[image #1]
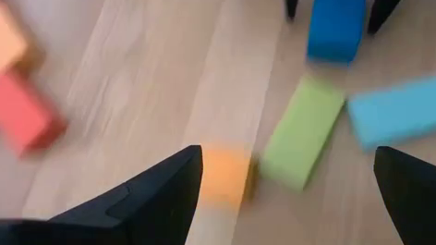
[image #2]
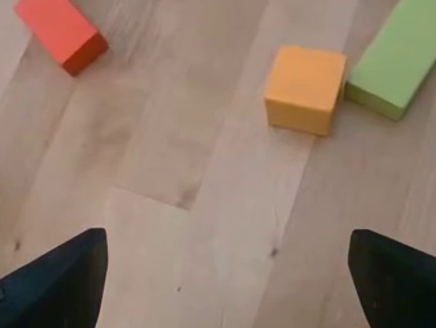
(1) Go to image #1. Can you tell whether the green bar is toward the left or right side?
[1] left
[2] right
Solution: 2
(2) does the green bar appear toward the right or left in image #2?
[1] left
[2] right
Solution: 2
